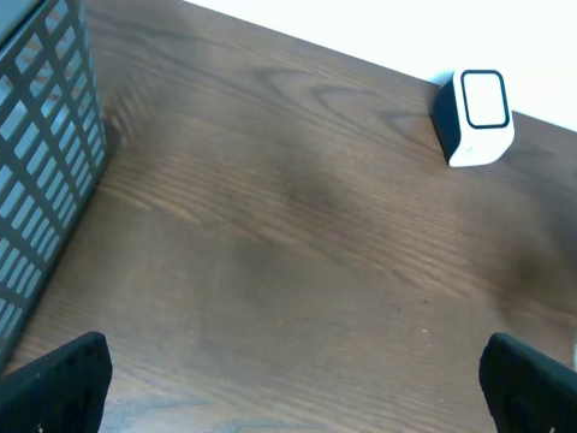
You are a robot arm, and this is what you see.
Operator: How far does the point at (84,78) lie from the point of view of this shot?
Robot: About 32.4 centimeters
Operator: Please verify whether the lens is less than 40 centimeters from the point at (114,67).
Robot: Nope
Operator: Guess how far the point at (358,155) is from the lens.
Robot: About 54.7 centimeters
Operator: I want to know how far the point at (575,319) is from the camera.
Robot: About 50.7 centimeters
Operator: Determine the distance from the point at (84,78) to the point at (256,298).
Robot: About 27.3 centimeters
Operator: Check: the point at (418,130) nearer than 40 centimeters to camera?
Robot: Nope
Operator: Looking at this photo, what's the depth of the point at (153,36)?
Robot: About 56.5 centimeters
Operator: Estimate the distance that separates the point at (153,36) and the point at (114,67).
Robot: About 7.9 centimeters
